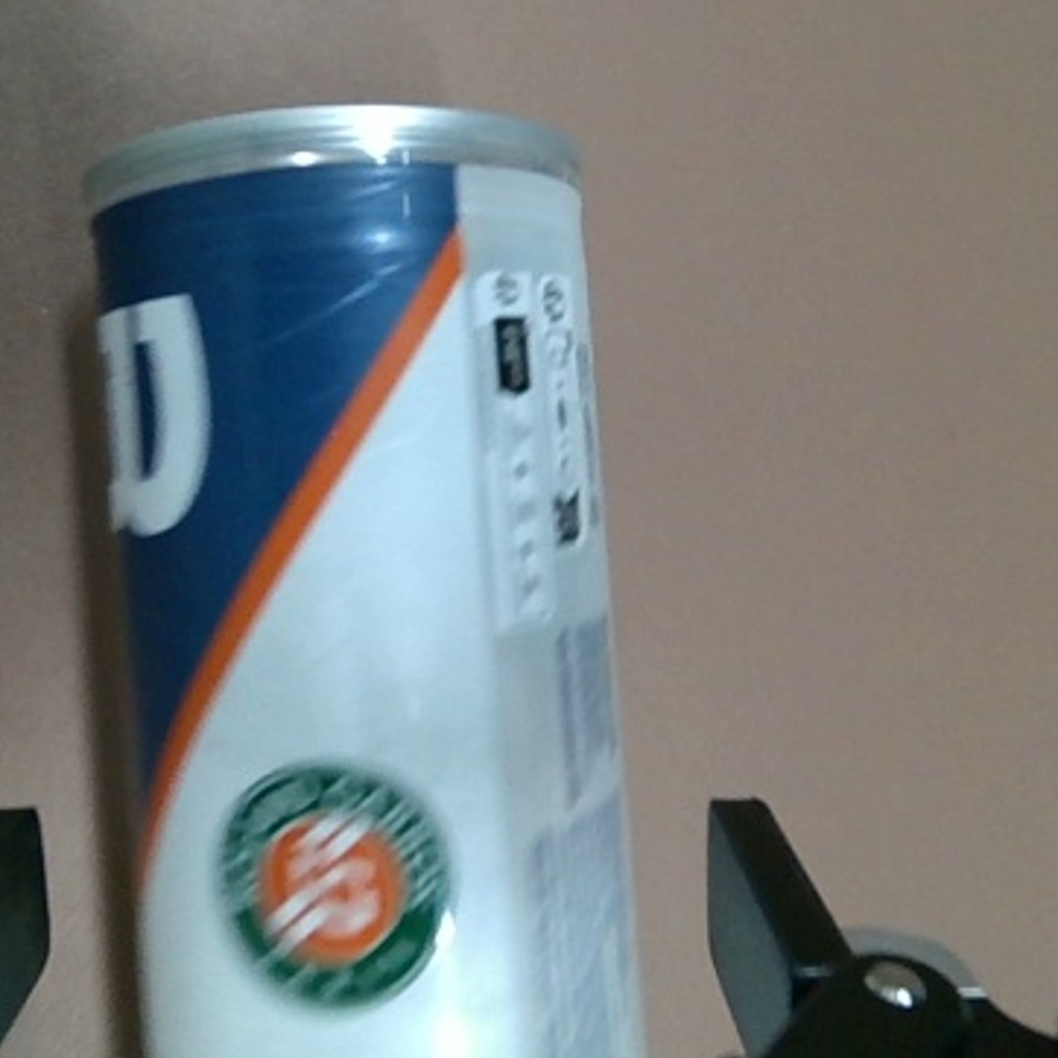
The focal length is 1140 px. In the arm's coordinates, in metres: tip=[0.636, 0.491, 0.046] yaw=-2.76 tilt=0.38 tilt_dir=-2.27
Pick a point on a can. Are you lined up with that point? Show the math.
Can: pixel (384, 910)
Where the gripper would land: (380, 828)
Gap right in the image ≈ -0.005 m
Gap up in the image ≈ -0.004 m
Image right, in the arm's axes = (cos(yaw), sin(yaw)) = (cos(-2.76), sin(-2.76)) = (-0.928, -0.372)
Image up, in the arm's axes = (-sin(yaw), cos(yaw)) = (0.372, -0.928)
Move = gap right * image right + gap up * image up = -0.005 * (-0.928, -0.372) + (-0.004) * (0.372, -0.928) = (0.003, 0.006) m
Goal = tip + move = (0.636, 0.491) + (0.003, 0.006) = (0.639, 0.497) m
Distance to move = sqrt(0.003^2 + 0.006^2) = 0.007 m
Lined up (within 0.02 m)? 0.007 < 0.02, so yes
